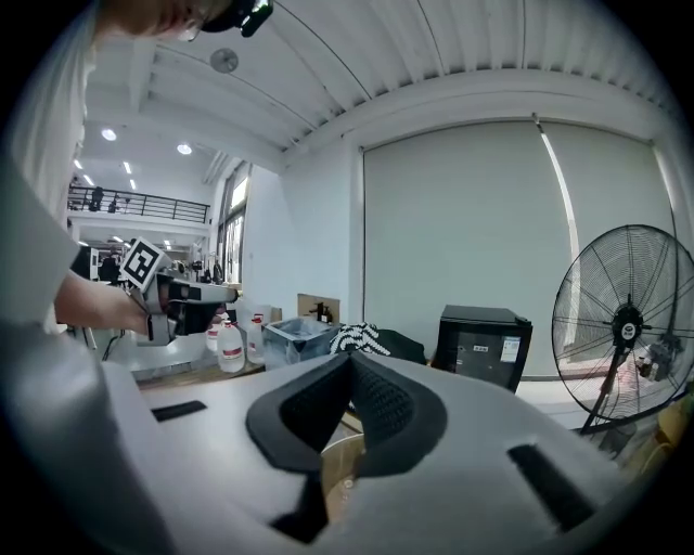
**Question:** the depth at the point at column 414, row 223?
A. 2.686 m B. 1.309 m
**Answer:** B. 1.309 m

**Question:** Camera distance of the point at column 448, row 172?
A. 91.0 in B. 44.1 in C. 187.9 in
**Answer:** B. 44.1 in

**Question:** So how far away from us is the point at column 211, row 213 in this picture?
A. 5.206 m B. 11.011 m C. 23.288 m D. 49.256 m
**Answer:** A. 5.206 m

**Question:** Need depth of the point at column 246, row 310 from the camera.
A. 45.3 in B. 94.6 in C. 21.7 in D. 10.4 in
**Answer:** B. 94.6 in

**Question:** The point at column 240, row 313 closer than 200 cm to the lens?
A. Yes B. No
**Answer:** B. No

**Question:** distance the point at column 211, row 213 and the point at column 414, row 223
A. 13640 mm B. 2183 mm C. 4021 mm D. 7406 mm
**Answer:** D. 7406 mm

